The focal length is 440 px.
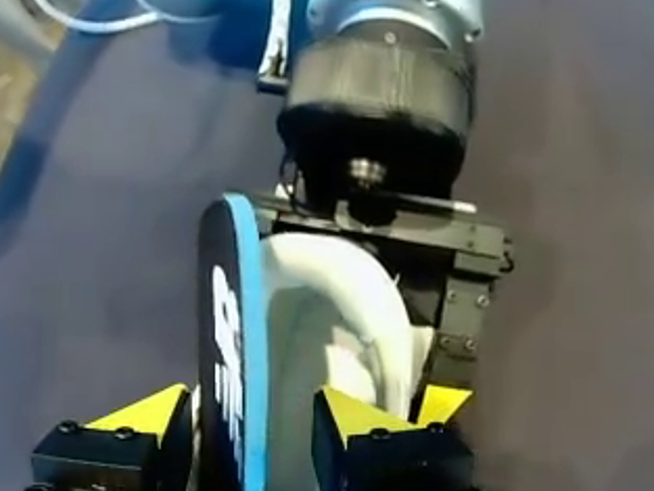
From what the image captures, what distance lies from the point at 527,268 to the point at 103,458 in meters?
0.221

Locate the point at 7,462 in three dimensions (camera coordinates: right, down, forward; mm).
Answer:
(-224, 165, 229)

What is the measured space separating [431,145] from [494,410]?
0.146 metres

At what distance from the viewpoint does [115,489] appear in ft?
0.230

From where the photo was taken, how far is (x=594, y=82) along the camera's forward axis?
0.854 ft

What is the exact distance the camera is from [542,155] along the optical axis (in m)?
0.249

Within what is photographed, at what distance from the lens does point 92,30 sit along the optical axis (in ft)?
1.227

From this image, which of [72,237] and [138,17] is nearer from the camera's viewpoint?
[72,237]

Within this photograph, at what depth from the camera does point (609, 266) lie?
8.57 inches

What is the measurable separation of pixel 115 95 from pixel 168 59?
56mm

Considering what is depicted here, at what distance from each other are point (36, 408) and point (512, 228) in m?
0.329

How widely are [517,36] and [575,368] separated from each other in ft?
0.769

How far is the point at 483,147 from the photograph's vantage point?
258 millimetres

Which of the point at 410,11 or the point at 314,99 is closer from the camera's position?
the point at 314,99

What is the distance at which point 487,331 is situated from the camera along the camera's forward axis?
22.0cm

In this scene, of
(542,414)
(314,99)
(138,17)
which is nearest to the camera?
(314,99)

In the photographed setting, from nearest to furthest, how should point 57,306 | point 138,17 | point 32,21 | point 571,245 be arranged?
point 571,245, point 57,306, point 138,17, point 32,21

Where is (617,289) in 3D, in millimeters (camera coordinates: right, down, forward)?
(168, 26, 212)

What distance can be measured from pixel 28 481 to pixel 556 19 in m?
0.526

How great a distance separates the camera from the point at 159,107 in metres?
0.319

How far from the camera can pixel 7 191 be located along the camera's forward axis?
1.064ft

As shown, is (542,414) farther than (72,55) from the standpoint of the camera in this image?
No

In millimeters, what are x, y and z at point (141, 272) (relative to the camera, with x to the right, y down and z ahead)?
(-120, 18, 267)
